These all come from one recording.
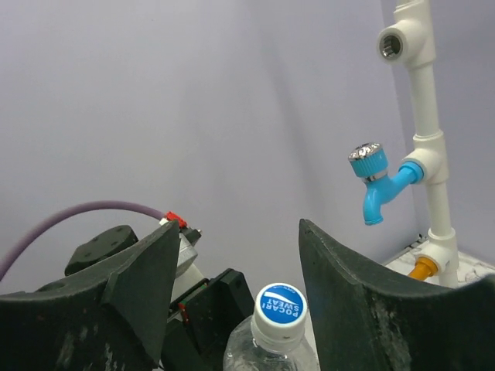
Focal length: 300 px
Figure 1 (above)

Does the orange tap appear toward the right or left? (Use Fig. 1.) right
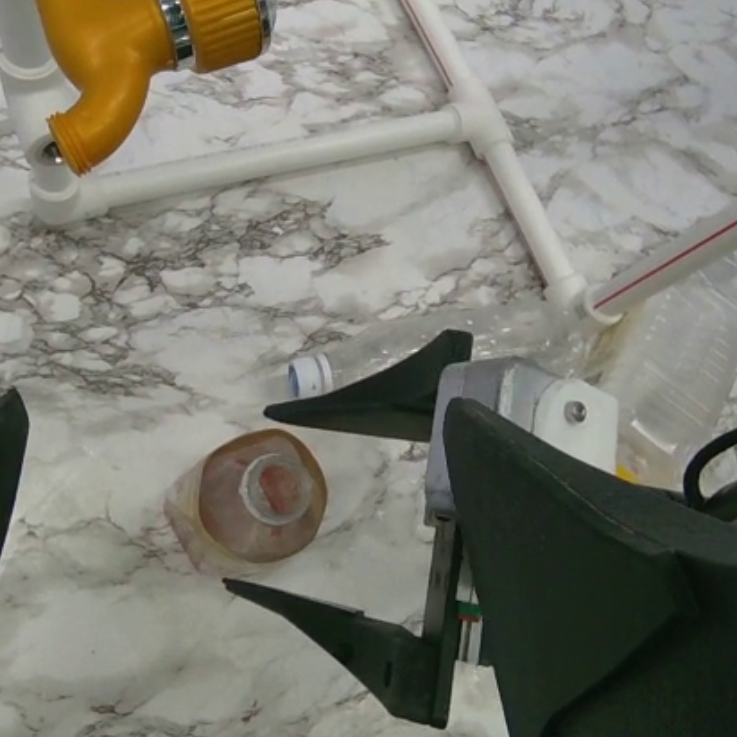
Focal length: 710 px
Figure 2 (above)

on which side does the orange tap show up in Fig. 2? left
